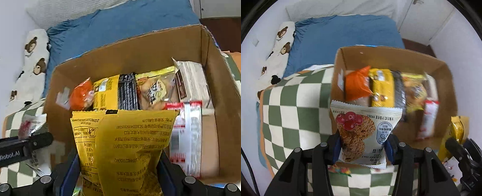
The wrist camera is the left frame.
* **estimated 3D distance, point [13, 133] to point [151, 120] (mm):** 534
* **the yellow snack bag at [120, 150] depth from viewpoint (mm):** 87
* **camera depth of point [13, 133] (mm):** 429
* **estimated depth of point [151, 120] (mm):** 87
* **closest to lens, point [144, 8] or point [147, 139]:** point [147, 139]
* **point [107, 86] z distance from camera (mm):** 324
